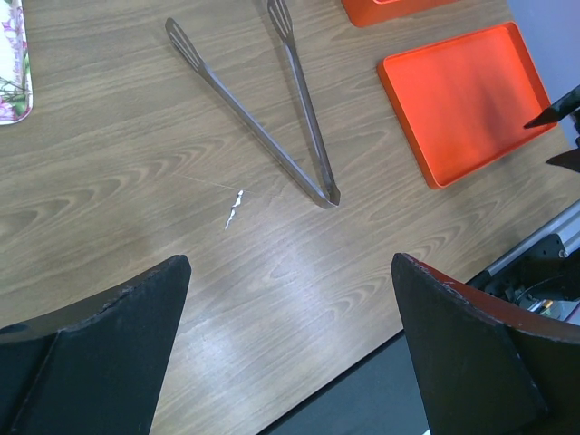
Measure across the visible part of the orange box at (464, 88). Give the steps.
Actual size ≈ 20.5 cm
Edges: (443, 40), (495, 159)
Size in pixels = √((495 − 443)² + (159 − 40)²) = 130 px
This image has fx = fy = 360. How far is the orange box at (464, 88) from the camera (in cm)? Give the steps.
Distance from the camera = focal length × actual size ÷ size in pixels = 360 × 20.5 ÷ 130 = 56.8 cm
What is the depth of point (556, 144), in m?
0.62
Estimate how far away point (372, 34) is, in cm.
50.4
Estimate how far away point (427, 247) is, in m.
0.48
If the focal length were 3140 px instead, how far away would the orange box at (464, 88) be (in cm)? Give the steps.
Distance from the camera = focal length × actual size ÷ size in pixels = 3140 × 20.5 ÷ 130 = 495.2 cm
